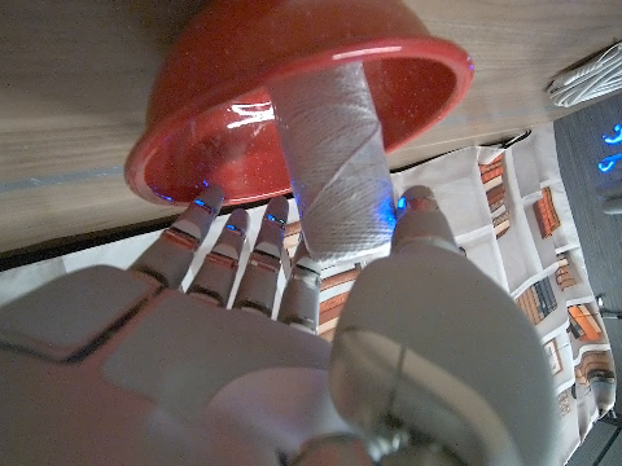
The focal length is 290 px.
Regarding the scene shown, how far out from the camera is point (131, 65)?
13.0 cm

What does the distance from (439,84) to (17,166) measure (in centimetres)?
24.9

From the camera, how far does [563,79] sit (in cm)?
34.7

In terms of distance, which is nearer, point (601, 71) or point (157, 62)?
point (157, 62)

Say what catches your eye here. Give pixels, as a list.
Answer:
- string (336,168)

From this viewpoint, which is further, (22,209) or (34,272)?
(34,272)

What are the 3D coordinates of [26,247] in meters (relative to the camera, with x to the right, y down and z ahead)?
(-0.361, 0.018, 0.355)

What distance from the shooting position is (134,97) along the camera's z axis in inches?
5.97

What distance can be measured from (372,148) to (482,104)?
350 millimetres

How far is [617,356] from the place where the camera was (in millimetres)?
1508

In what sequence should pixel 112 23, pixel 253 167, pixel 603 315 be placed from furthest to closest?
pixel 603 315 > pixel 253 167 > pixel 112 23

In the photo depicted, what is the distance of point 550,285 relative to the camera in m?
0.83

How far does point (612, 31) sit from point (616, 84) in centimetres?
15.2

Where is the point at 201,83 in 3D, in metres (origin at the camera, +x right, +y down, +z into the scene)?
(-0.032, -0.040, 0.083)

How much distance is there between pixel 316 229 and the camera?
0.12 meters

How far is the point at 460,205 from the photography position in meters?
0.69

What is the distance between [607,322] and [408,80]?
207.8 cm

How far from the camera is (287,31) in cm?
8.2
